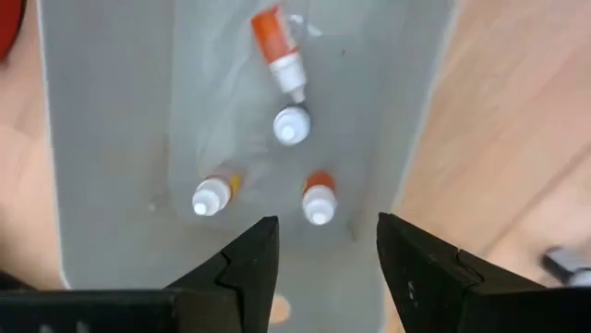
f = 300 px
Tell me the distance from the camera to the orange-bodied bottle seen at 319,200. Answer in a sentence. The z-distance from the camera to the orange-bodied bottle seen at 319,200 is 15.3 cm.
